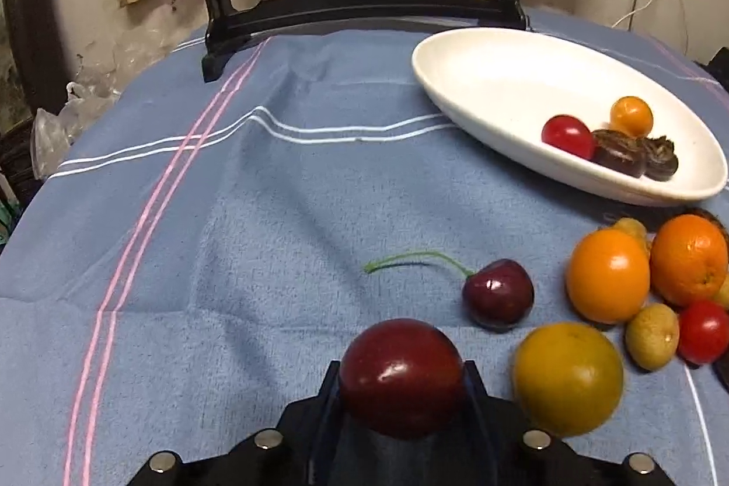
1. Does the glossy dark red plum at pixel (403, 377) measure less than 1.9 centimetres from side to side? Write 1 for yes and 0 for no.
0
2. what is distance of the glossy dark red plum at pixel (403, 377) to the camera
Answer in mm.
I'd say 93 millimetres.
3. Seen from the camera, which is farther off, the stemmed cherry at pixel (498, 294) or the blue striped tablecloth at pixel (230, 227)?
The blue striped tablecloth lies farther out.
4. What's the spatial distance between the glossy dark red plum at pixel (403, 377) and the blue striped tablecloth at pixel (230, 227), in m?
It comes to 0.110 metres.
